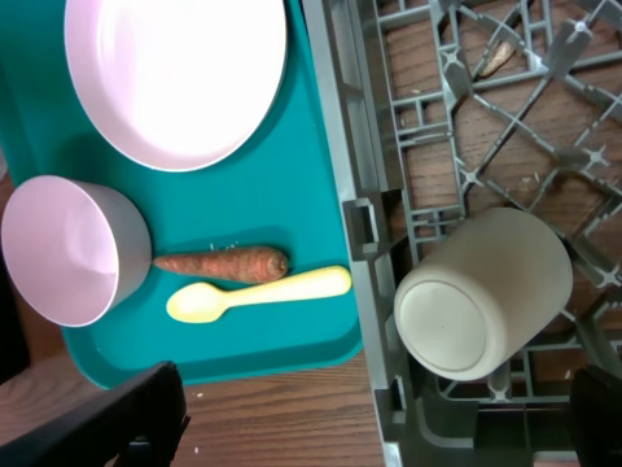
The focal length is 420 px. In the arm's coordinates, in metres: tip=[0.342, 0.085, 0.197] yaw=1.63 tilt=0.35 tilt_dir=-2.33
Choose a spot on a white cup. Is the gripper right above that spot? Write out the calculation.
White cup: pixel (483, 293)
Spot straight below the gripper: (427, 276)
Offset right in the picture ~ 0.024 m
Offset up in the picture ~ -0.003 m
Picture right, in the arm's axes = (cos(yaw), sin(yaw)) = (cos(1.63), sin(1.63)) = (-0.059, 0.998)
Picture up, in the arm's axes = (-sin(yaw), cos(yaw)) = (-0.998, -0.059)
Move = offset right * picture right + offset up * picture up = 0.024 * (-0.059, 0.998) + (-0.003) * (-0.998, -0.059) = (0.002, 0.024) m
Goal = tip + move = (0.342, 0.085) + (0.002, 0.024) = (0.344, 0.109) m
Length of the move = sqrt(0.002**2 + 0.024**2) = 0.024 m
Lined up (within 0.02 m)? 0.024 >= 0.02, so no
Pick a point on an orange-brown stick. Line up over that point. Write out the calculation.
Orange-brown stick: pixel (255, 265)
Spot straight below the gripper: (427, 276)
Offset right in the picture ~ -0.136 m
Offset up in the picture ~ -0.025 m, ignoring height (the point only appears above the landing spot because of the viewpoint)
Picture right, in the arm's axes = (cos(yaw), sin(yaw)) = (cos(1.63), sin(1.63)) = (-0.059, 0.998)
Picture up, in the arm's axes = (-sin(yaw), cos(yaw)) = (-0.998, -0.059)
Move = offset right * picture right + offset up * picture up = -0.136 * (-0.059, 0.998) + (-0.025) * (-0.998, -0.059) = (0.033, -0.134) m
Goal = tip + move = (0.342, 0.085) + (0.033, -0.134) = (0.375, -0.049) m
Length of the move = sqrt(0.033**2 + (-0.134)**2) = 0.138 m
Already lined up (within 0.02 m)? 0.138 >= 0.02, so no
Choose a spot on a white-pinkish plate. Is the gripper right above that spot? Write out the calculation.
White-pinkish plate: pixel (175, 60)
Spot straight below the gripper: (427, 276)
Offset right in the picture ~ -0.210 m
Offset up in the picture ~ 0.125 m
Picture right, in the arm's axes = (cos(yaw), sin(yaw)) = (cos(1.63), sin(1.63)) = (-0.059, 0.998)
Picture up, in the arm's axes = (-sin(yaw), cos(yaw)) = (-0.998, -0.059)
Move = offset right * picture right + offset up * picture up = -0.210 * (-0.059, 0.998) + 0.125 * (-0.998, -0.059) = (-0.112, -0.217) m
Goal = tip + move = (0.342, 0.085) + (-0.112, -0.217) = (0.230, -0.132) m
Length of the move = sqrt((-0.112)**2 + (-0.217)**2) = 0.244 m
Lined up (within 0.02 m)? 0.244 >= 0.02, so no
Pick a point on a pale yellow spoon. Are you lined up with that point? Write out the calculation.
Pale yellow spoon: pixel (201, 302)
Spot straight below the gripper: (427, 276)
Offset right in the picture ~ -0.193 m
Offset up in the picture ~ -0.063 m
Picture right, in the arm's axes = (cos(yaw), sin(yaw)) = (cos(1.63), sin(1.63)) = (-0.059, 0.998)
Picture up, in the arm's axes = (-sin(yaw), cos(yaw)) = (-0.998, -0.059)
Move = offset right * picture right + offset up * picture up = -0.193 * (-0.059, 0.998) + (-0.063) * (-0.998, -0.059) = (0.074, -0.189) m
Goal = tip + move = (0.342, 0.085) + (0.074, -0.189) = (0.416, -0.104) m
Length of the move = sqrt(0.074**2 + (-0.189)**2) = 0.203 m
Lined up (within 0.02 m)? 0.203 >= 0.02, so no
